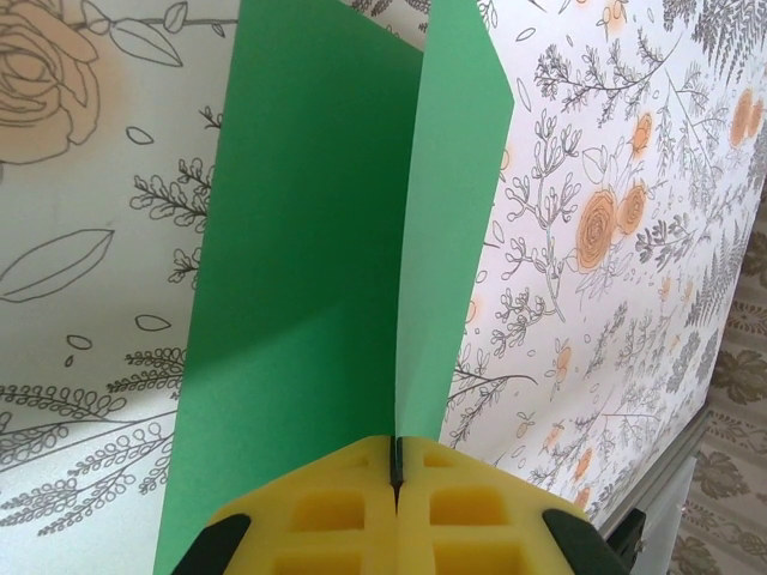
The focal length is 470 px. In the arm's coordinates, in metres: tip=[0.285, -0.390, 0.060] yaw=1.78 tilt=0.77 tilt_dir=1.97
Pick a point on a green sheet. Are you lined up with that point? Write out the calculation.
Green sheet: at (291, 352)
Where the gripper would land, going straight down: (289, 386)
Error right in the picture ≈ 0.002 m
Error up in the picture ≈ 0.009 m
Picture right, in the arm's axes = (cos(yaw), sin(yaw)) = (cos(1.78), sin(1.78)) = (-0.208, 0.978)
Picture up, in the arm's axes = (-sin(yaw), cos(yaw)) = (-0.978, -0.208)
Move = error right · picture right + error up · picture up = 0.002 · (-0.208, 0.978) + 0.009 · (-0.978, -0.208) = (-0.009, 0.000) m
Goal = tip + move = (0.285, -0.390) + (-0.009, 0.000) = (0.276, -0.390) m
Length of the move = √((-0.009)² + 0.000²) = 0.009 m
Lined up (within 0.02 m)? 0.009 < 0.02, so yes
